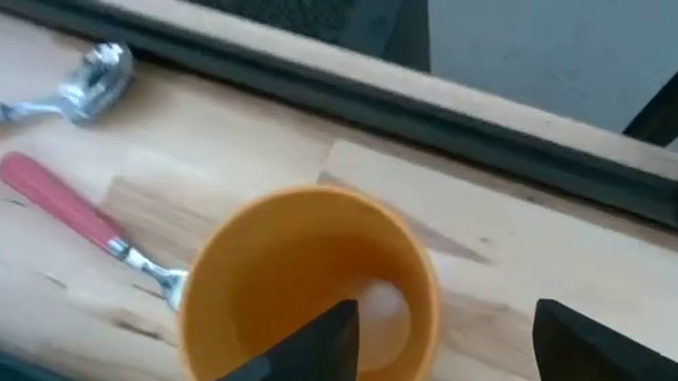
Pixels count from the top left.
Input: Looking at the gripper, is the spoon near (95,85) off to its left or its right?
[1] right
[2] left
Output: [2]
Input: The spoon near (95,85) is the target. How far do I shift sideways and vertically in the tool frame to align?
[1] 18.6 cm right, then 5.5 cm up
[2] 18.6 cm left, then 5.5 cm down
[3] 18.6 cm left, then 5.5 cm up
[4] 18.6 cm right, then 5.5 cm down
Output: [3]
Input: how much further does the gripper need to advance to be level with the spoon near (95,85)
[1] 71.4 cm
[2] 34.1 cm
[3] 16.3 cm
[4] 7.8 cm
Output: [3]
